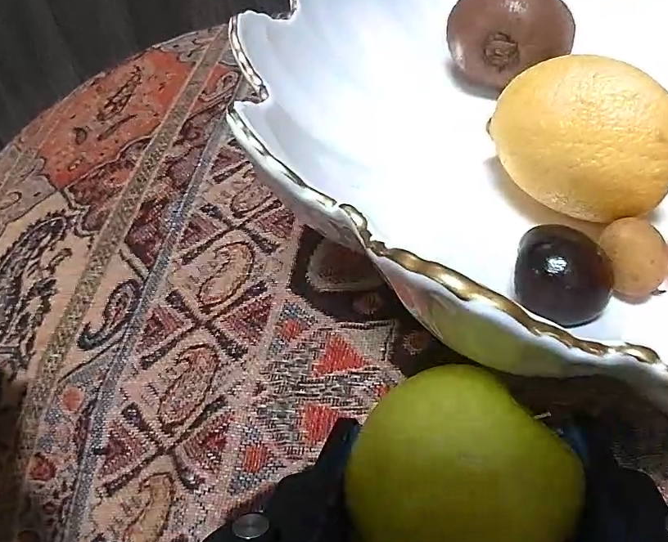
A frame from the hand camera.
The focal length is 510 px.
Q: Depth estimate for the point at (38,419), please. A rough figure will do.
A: 145 mm
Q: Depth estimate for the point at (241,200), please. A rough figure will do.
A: 195 mm
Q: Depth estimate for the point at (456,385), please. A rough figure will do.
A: 89 mm
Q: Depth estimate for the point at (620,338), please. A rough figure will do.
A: 119 mm
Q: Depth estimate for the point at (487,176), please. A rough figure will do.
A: 173 mm
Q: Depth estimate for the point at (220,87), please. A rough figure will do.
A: 259 mm
